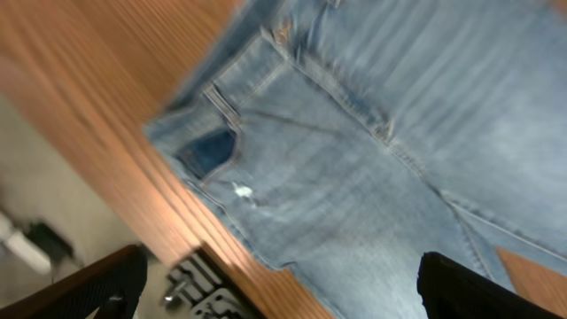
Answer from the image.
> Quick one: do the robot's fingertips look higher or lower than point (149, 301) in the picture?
In the picture, the robot's fingertips appear higher than point (149, 301).
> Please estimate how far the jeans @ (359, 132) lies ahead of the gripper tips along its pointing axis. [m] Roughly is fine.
That'd be 0.25 metres.
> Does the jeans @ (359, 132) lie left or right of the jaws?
Right for the jeans @ (359, 132).
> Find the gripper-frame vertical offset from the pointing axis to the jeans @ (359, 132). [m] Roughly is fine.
Move 0.05 metres down.
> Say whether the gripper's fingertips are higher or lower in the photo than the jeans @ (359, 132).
The gripper's fingertips are lower in the photo.
